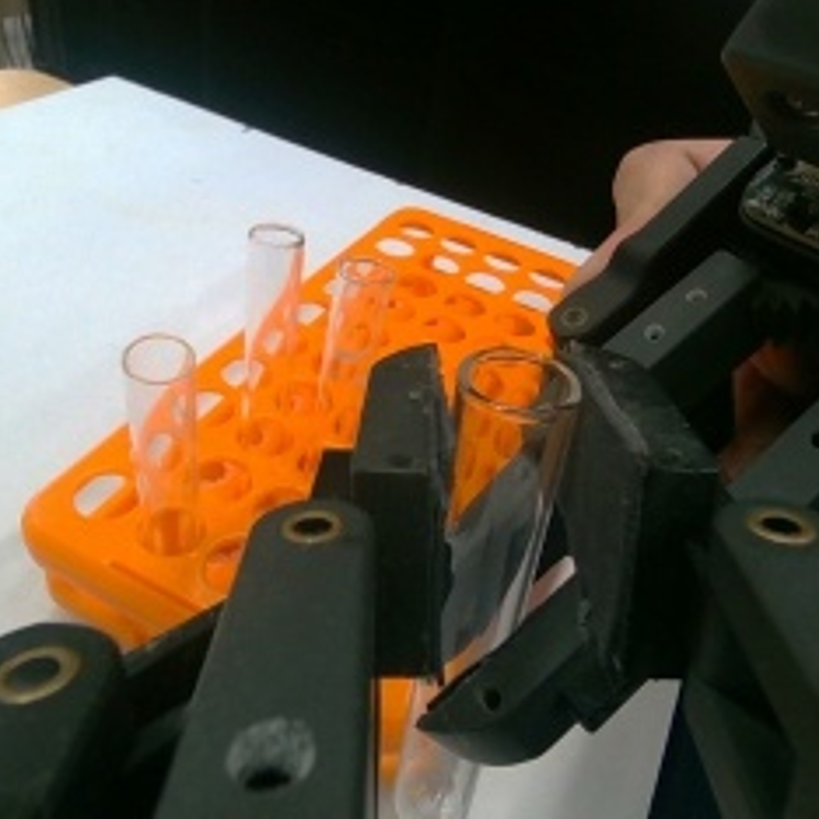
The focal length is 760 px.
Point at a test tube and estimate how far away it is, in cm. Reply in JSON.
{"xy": [159, 355], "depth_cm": 16.2}
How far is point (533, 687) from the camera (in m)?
0.10
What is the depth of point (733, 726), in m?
0.07
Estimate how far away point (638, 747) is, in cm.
23.4
